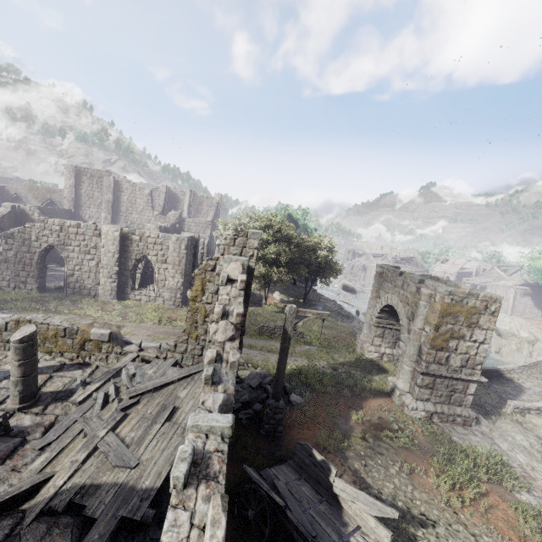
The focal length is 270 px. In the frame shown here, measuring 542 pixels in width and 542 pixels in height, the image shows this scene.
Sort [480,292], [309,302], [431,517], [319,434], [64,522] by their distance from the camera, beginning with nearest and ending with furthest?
[64,522], [431,517], [319,434], [480,292], [309,302]

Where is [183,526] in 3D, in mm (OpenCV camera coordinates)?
(-1137, 3312, 3516)

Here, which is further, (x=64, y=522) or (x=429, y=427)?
(x=429, y=427)

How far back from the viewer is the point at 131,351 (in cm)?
1029

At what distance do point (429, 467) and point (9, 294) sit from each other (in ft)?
90.2

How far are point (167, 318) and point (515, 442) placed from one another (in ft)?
65.1

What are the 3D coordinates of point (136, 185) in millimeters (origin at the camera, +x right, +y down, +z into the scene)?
(-19209, -12301, 38781)

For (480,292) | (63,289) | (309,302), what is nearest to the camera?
(480,292)

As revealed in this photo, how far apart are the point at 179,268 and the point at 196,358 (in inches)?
492

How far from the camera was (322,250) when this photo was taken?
30.8 m

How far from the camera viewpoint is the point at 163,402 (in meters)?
7.55

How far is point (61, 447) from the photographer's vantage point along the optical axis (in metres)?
6.36

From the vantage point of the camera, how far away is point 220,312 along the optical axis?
295 inches

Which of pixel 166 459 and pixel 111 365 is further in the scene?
pixel 111 365

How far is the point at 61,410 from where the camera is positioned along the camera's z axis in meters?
7.70

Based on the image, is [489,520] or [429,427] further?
[429,427]

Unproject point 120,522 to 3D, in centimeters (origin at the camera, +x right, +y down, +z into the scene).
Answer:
(-289, 484, 521)

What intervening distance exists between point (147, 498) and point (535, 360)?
24386 millimetres

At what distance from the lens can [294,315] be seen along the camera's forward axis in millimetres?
9242

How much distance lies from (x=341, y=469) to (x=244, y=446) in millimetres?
3184

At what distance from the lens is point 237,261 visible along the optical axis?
8883mm

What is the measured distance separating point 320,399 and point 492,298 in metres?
8.53

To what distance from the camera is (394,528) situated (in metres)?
6.91
